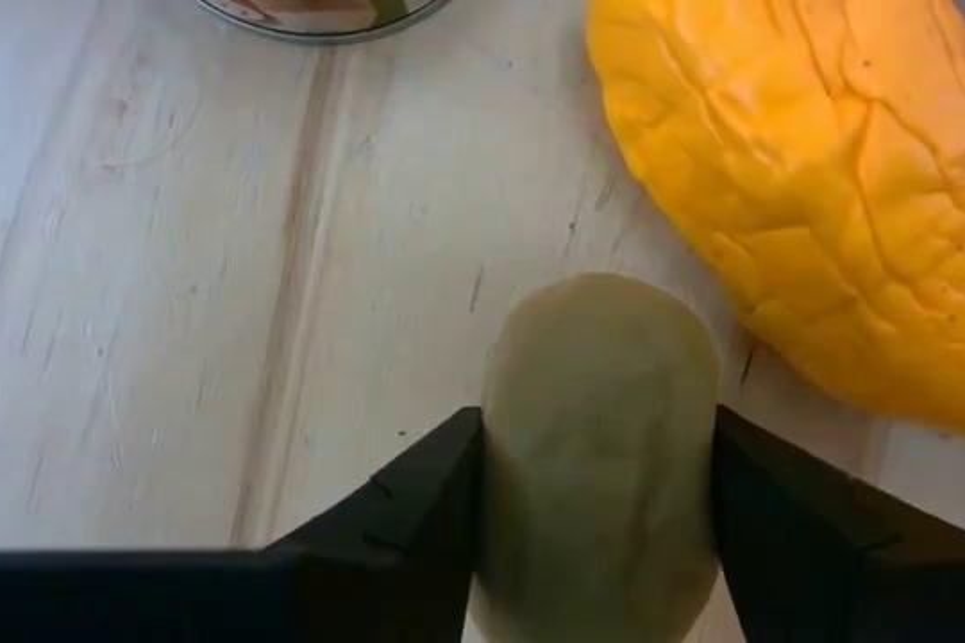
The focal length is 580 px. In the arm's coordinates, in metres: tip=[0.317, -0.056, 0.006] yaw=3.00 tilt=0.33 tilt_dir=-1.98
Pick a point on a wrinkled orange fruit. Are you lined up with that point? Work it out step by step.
Wrinkled orange fruit: at (842, 197)
Where the gripper would land: (596, 428)
Gap right in the picture ≈ 0.032 m
Gap up in the picture ≈ 0.039 m
Picture right, in the arm's axes = (cos(yaw), sin(yaw)) = (cos(3.00), sin(3.00)) = (-0.990, 0.141)
Picture up, in the arm's axes = (-sin(yaw), cos(yaw)) = (-0.141, -0.990)
Move = gap right × picture right + gap up × picture up = 0.032 × (-0.990, 0.141) + 0.039 × (-0.141, -0.990) = (-0.037, -0.034) m
Target = tip + move = (0.317, -0.056) + (-0.037, -0.034) = (0.280, -0.090) m
Distance to move = √((-0.037)² + (-0.034)²) = 0.050 m
Lined up (within 0.02 m)? 0.050 ≥ 0.02, so no
